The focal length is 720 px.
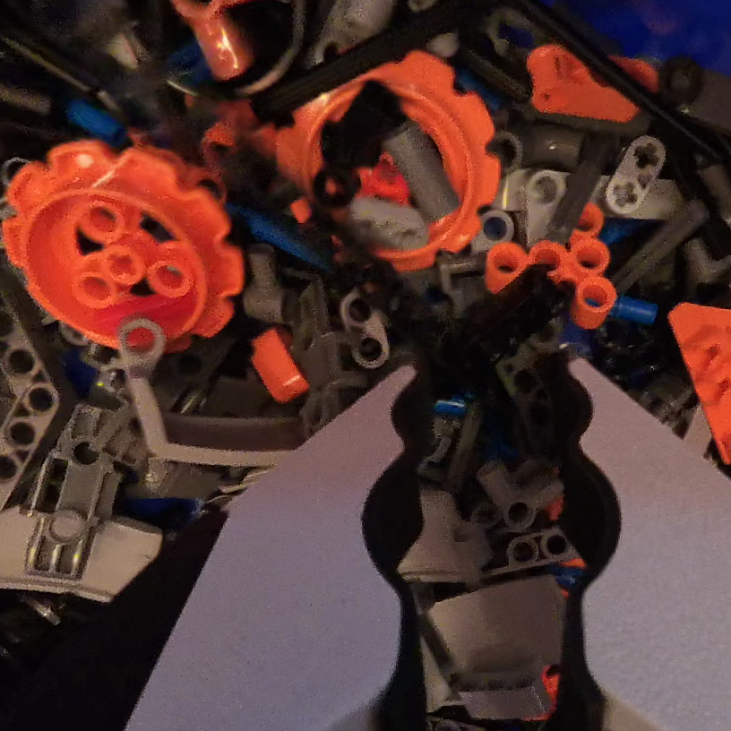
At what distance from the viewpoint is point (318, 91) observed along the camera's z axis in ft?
0.422

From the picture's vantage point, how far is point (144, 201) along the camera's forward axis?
13.2cm

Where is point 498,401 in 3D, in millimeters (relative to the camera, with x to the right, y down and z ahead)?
(28, 8, 146)

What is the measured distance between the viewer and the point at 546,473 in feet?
0.493

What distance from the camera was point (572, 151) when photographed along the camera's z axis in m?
0.136

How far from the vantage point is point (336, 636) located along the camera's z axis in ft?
0.249

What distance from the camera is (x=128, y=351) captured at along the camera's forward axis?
5.58 inches

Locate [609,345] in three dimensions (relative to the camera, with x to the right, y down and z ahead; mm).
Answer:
(51, -3, 143)

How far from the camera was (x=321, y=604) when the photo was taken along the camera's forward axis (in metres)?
0.081

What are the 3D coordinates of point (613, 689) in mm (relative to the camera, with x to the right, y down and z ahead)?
(24, 32, 64)

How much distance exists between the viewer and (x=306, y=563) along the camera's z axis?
0.086 metres

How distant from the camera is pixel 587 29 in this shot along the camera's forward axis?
4.90 inches
